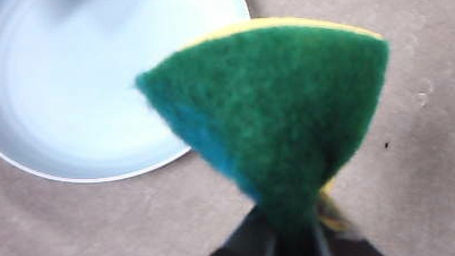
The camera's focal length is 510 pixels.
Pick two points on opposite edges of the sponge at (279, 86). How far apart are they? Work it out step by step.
Real size ≈ 4.1 cm
Opposite edges: (221, 30), (351, 156)
Size in pixels = √((351 − 221)² + (156 − 30)²) = 181 px
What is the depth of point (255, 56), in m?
0.101
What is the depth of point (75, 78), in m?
0.368
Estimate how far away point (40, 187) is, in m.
0.344
